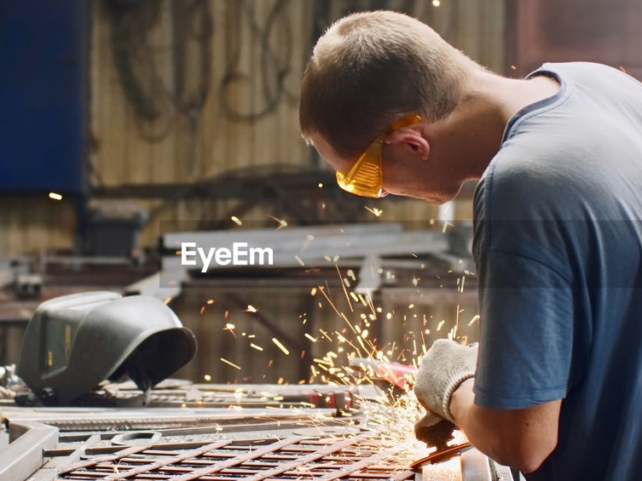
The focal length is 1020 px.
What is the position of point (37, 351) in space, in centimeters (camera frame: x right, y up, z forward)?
(-74, -29, 264)

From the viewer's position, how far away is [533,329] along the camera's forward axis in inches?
49.6

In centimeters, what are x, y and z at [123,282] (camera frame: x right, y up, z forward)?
(-113, -24, 583)

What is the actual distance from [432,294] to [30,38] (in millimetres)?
4387

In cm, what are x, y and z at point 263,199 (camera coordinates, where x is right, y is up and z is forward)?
(-47, 33, 830)

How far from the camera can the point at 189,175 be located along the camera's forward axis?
326 inches

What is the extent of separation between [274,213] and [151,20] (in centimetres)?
185

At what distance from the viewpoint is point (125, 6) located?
26.8ft

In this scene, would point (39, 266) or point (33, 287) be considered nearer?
point (33, 287)

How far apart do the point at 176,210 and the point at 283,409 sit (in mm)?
5941

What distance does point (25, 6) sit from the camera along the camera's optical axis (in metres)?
7.94

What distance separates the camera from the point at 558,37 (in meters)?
8.24

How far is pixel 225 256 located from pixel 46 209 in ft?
8.27

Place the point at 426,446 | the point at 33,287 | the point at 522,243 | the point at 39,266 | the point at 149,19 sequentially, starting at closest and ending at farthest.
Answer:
the point at 522,243 < the point at 426,446 < the point at 33,287 < the point at 39,266 < the point at 149,19

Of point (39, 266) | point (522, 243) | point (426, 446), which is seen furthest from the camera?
point (39, 266)

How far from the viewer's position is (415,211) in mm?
8237

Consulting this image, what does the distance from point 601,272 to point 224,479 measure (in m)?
0.91

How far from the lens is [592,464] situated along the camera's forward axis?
1.40 m

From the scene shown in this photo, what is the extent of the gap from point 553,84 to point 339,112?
1.04ft

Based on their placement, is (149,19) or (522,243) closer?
(522,243)

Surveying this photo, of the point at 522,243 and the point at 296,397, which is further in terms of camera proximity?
the point at 296,397

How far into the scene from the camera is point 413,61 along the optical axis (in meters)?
1.45

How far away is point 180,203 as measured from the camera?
8.31 metres
